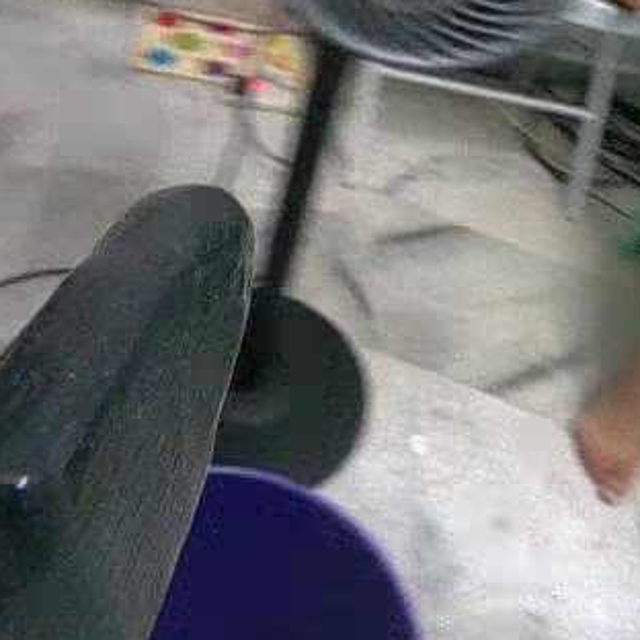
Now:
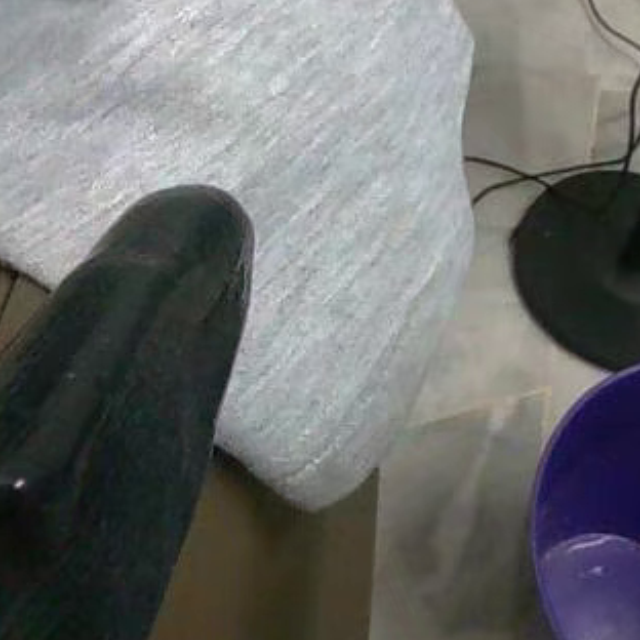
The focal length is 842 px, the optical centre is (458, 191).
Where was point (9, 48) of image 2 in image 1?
out of view
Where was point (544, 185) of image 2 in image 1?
hidden
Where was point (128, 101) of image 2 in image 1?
out of view
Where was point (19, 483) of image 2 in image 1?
on the gripper
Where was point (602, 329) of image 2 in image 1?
hidden
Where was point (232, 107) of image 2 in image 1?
out of view
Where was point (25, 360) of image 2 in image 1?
on the gripper
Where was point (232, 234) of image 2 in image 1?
on the gripper
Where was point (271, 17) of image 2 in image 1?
out of view
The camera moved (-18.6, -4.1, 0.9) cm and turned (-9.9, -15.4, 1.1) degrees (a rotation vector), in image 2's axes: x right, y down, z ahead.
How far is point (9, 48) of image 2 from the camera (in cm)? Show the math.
In image 1: out of view, so can't triangulate
Depth ≈ 15.7 cm
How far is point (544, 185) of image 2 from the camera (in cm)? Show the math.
In image 1: hidden, so can't triangulate
Depth ≈ 108.4 cm
